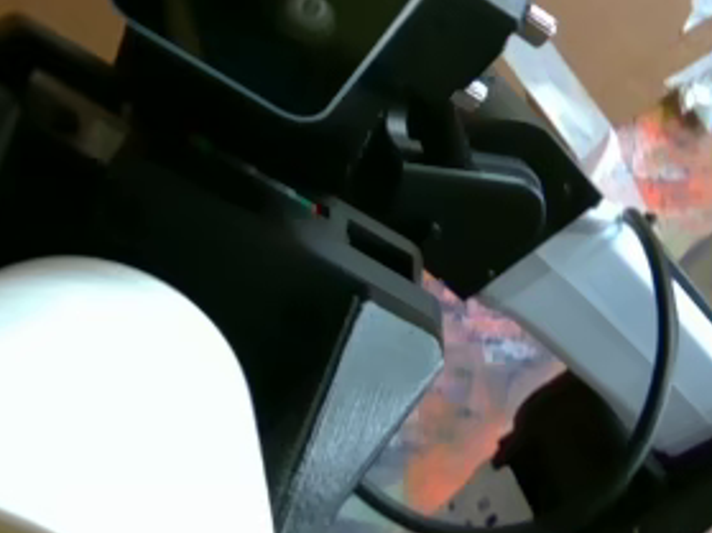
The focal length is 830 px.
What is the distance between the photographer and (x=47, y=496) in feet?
0.208

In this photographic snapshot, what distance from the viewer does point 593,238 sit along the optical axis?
31.5 centimetres

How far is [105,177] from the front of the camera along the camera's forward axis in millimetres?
149

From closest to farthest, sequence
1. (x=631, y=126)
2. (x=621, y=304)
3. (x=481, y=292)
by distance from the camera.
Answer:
(x=481, y=292) → (x=621, y=304) → (x=631, y=126)

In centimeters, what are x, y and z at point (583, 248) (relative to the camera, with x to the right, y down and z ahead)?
(8.2, -0.6, 31.7)

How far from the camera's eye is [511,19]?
14.2 centimetres

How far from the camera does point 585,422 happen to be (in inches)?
17.07

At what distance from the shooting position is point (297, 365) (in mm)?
154

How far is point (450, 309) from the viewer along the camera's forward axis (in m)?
1.080

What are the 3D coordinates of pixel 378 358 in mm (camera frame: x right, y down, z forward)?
(4, 17, 151)

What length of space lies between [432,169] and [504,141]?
0.031 meters

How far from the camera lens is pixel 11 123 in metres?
0.137

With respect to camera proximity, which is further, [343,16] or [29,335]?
[343,16]

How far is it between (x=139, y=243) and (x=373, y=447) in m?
0.056

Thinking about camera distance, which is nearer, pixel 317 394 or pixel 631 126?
pixel 317 394

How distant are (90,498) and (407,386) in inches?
3.60

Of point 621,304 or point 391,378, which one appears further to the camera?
point 621,304

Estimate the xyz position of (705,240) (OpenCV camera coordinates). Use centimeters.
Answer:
(42.8, -3.0, 108.2)

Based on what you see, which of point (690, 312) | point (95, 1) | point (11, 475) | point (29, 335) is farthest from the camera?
point (95, 1)

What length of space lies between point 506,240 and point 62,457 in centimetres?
21.9

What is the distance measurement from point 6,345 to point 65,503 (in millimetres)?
24

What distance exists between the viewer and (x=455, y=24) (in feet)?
0.460

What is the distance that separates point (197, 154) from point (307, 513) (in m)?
0.071
